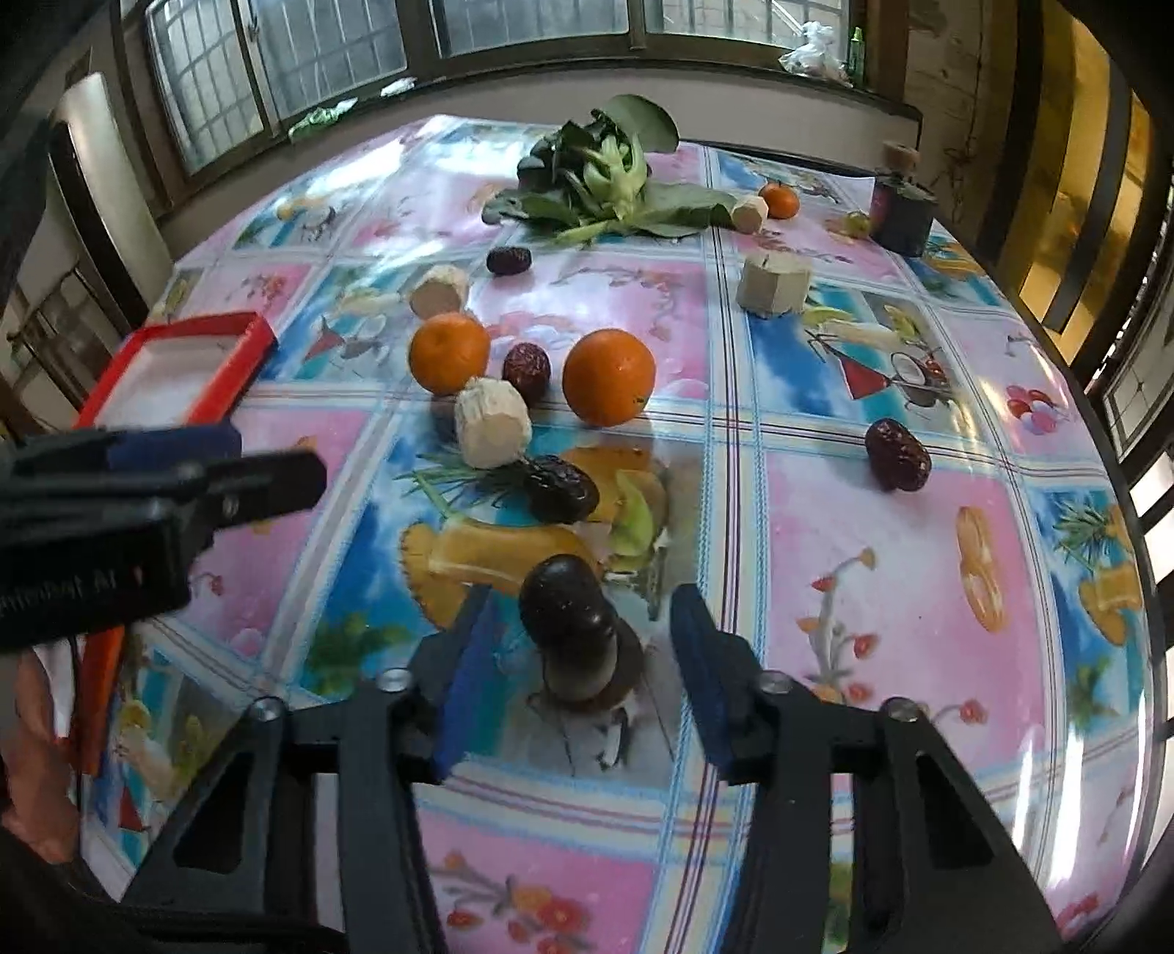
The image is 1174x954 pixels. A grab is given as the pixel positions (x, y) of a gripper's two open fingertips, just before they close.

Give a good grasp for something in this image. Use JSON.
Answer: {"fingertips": [[717, 269], [825, 332]]}

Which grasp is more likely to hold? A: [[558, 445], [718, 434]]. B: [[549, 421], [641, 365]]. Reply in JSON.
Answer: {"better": "B", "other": "slips"}

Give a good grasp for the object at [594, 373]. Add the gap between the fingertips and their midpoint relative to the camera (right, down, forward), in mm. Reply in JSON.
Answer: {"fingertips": [[535, 407], [685, 399]], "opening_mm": 55, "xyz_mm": [10, -30, 164]}

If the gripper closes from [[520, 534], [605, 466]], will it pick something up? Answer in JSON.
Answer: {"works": true}

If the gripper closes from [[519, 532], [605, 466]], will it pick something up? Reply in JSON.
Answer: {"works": true}

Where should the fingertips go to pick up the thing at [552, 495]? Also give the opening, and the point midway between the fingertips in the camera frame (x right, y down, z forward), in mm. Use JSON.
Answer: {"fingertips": [[522, 538], [597, 459]], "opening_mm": 38, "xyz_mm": [-7, 5, 148]}

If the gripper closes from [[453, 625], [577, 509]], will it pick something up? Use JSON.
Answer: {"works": false, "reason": "slips"}

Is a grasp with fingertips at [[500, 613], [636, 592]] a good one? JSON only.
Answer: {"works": true}

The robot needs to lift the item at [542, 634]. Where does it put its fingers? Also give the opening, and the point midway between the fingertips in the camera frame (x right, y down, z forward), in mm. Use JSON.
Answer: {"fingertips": [[490, 641], [644, 587]], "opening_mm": 47, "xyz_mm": [-4, 37, 124]}

